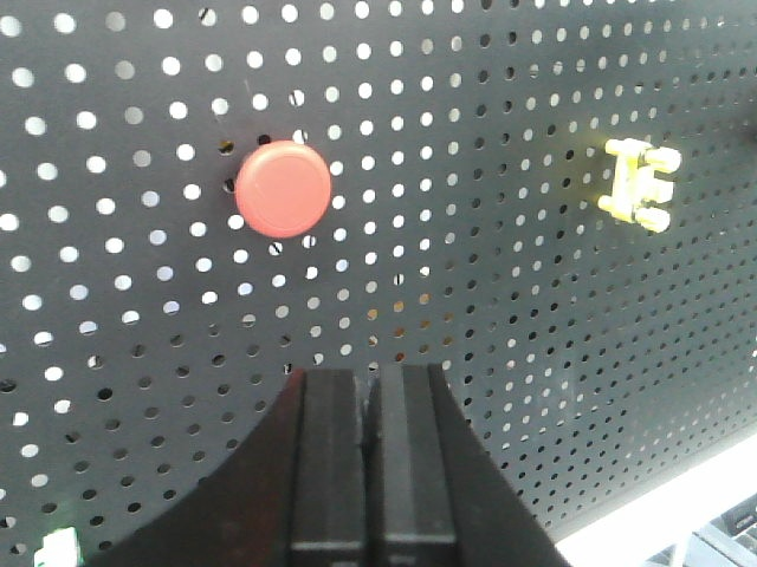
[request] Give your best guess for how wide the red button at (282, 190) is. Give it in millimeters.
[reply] Looks like 39 millimetres.
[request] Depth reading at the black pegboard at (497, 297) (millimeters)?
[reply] Around 332 millimetres.
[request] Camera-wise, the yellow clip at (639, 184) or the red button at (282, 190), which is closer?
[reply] Looks like the red button.
